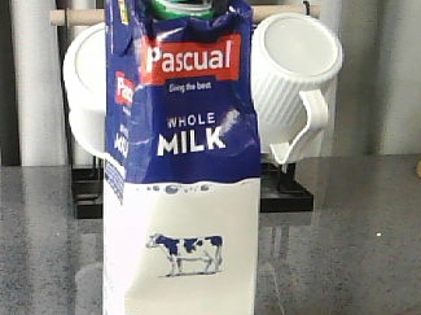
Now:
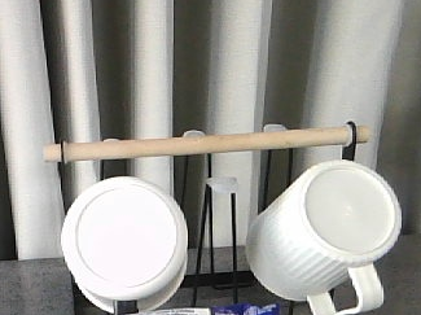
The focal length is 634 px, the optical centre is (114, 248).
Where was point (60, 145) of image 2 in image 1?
[63, 10]
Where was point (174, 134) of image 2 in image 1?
hidden
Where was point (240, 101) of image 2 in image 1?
hidden
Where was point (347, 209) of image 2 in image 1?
[299, 47]
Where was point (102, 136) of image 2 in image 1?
hidden
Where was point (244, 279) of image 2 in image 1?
hidden
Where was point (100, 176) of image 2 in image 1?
hidden
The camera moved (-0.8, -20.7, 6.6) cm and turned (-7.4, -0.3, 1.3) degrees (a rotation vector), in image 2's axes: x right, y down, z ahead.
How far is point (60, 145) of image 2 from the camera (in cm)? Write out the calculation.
Match in image 1: (63, 10)
Lens distortion: small
Corrected for the turn = (63, 10) rotated by (7.4, 0.3, -1.3) degrees = (57, -87)
Disparity in y = -87 - 145 = -232 px
Pixels from centre = -87 - 248 = -335 px
Depth = (focal length × move down - pixels from centre × move ahead) / disparity = (634 × (-20.7) - (-335) × 6.6) / (-232) = (-13123.8 - (-2211)) / (-232) = -10912.8 / (-232) = 47.0 cm
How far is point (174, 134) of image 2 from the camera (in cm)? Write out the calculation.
Match in image 1: hidden, so can't triangulate
Depth ≈ 64.4 cm
